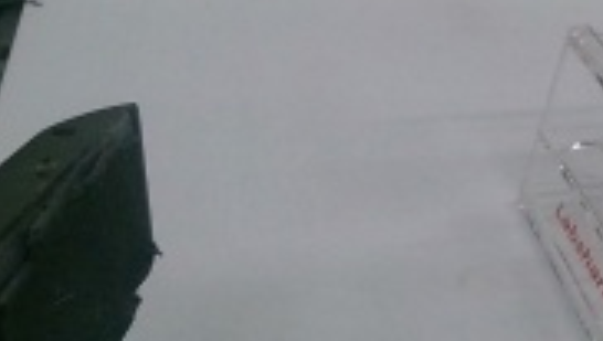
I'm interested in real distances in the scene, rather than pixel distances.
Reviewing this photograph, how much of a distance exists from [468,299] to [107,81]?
0.167m

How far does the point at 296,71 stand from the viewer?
30.4cm

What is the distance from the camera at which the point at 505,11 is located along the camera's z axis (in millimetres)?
341

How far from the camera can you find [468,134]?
10.93 inches

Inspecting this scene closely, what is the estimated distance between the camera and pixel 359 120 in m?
0.281

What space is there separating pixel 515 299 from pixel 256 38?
16.4cm

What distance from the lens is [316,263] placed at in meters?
0.232

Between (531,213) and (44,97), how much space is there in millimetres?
188

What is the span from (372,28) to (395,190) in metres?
0.103

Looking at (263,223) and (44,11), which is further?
(44,11)

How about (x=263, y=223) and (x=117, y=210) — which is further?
(x=263, y=223)

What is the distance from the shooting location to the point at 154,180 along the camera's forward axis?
0.846 feet

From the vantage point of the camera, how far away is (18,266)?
6.9 centimetres

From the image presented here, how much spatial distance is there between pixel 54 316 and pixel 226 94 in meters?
0.221

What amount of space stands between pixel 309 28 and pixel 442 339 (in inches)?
6.55

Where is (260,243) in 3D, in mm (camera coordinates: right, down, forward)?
(-13, 23, 237)

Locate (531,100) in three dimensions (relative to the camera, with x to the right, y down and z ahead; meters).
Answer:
(0.097, -0.029, 0.293)

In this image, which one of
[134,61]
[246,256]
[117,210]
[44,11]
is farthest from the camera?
[44,11]

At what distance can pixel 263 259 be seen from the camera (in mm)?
233

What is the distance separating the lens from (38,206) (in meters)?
0.074

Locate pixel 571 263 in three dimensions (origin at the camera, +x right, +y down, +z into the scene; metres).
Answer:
(0.085, 0.029, 0.220)

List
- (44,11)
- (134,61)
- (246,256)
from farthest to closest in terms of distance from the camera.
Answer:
(44,11) > (134,61) > (246,256)
